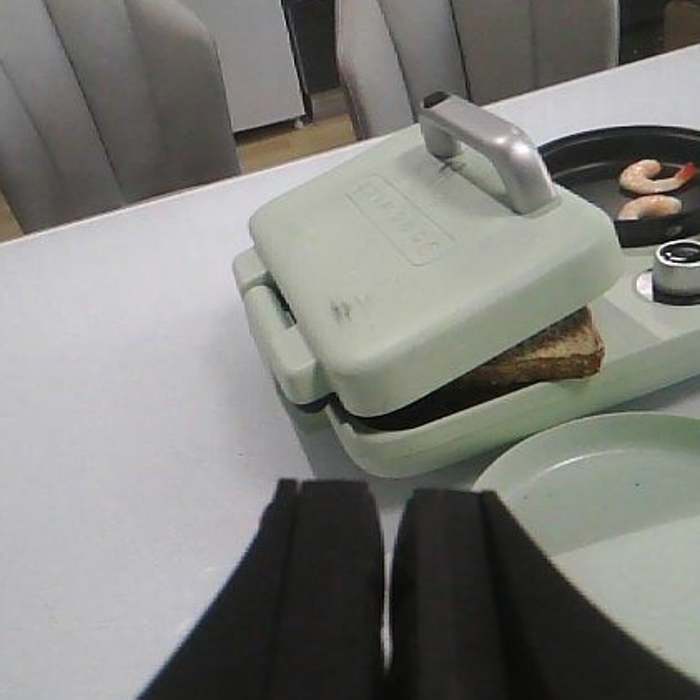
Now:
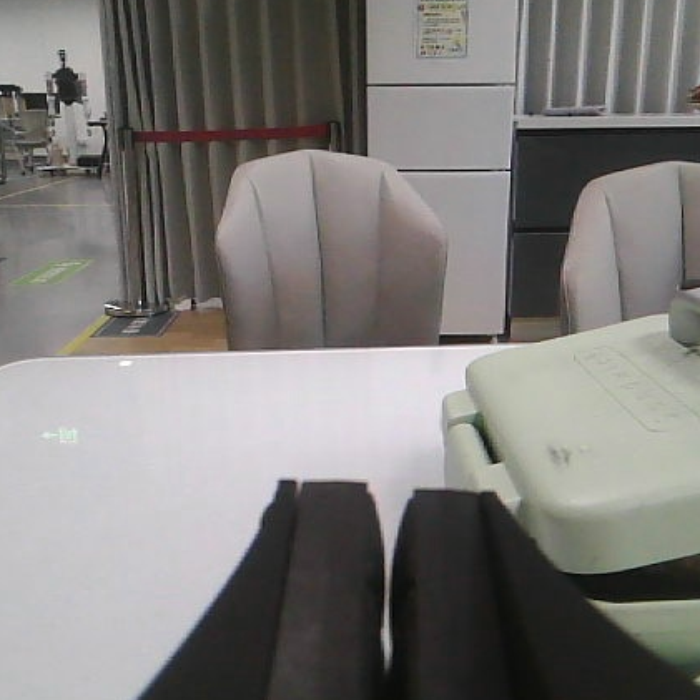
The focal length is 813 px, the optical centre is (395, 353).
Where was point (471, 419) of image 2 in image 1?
[262, 280]
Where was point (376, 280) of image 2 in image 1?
[151, 100]
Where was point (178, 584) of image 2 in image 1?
[25, 509]
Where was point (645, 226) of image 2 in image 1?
out of view
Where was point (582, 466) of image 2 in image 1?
[361, 318]
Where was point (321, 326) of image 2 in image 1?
[107, 163]
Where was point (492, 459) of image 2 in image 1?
[290, 320]
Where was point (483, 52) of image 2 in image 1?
out of view
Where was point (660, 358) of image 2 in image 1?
[420, 179]
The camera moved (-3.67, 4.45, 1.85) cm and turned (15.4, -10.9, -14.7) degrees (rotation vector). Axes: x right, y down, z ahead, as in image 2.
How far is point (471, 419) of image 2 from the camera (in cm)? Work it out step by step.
Match in image 1: (262, 280)
Lens distortion: small
Without the rotation = (262, 280) rotated by (-15.4, 10.9, 14.7) degrees = (411, 486)
Parallax in y = 486 - 419 = 67 px
Pixels from centre = 486 - 353 = 133 px
Depth = (focal length * move down - pixels from centre * move ahead) / parallax = (813 * 4.45 - 133 * 1.85) / 67 = (3617.85 - 246.05) / 67 = 3371.8 / 67 = 50.3 cm
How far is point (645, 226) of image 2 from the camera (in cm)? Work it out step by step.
Match in image 1: out of view, so can't triangulate
Estimated depth: about 140.1 cm
